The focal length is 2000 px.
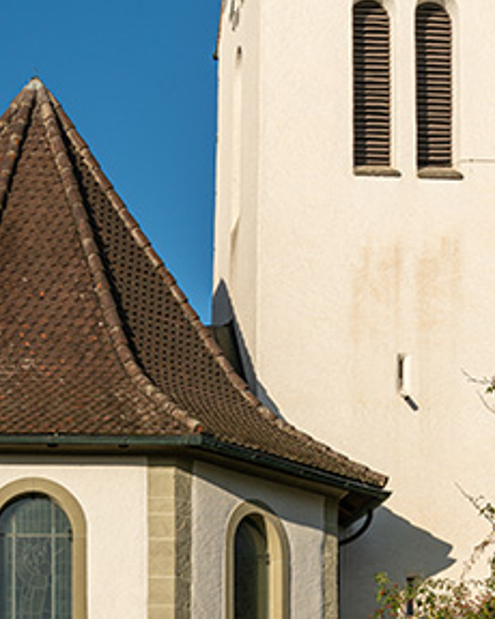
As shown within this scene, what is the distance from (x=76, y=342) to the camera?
74.3 ft

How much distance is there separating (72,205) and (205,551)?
5.06m

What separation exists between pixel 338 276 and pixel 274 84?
307 centimetres

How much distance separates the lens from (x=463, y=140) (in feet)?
97.7

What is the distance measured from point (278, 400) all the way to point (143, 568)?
288 inches

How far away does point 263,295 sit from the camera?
2875 cm

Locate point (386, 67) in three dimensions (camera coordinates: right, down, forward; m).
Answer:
(2.07, -3.62, 30.14)

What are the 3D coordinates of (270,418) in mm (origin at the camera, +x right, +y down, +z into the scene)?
(272, 1313, 24171)

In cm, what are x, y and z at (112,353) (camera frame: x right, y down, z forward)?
(-152, 50, 2261)

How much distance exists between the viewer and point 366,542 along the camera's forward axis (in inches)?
1092

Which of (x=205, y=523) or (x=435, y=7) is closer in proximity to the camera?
(x=205, y=523)

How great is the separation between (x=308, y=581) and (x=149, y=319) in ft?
11.9

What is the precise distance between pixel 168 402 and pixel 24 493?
6.06ft

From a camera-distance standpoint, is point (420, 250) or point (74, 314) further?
point (420, 250)

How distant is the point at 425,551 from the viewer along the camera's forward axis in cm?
2787

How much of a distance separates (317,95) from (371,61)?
1.13 meters

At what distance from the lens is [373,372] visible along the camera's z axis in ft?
93.9

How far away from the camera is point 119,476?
70.5ft

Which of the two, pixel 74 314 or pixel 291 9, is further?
pixel 291 9

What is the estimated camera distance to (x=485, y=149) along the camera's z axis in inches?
1174

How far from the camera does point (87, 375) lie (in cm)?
2220
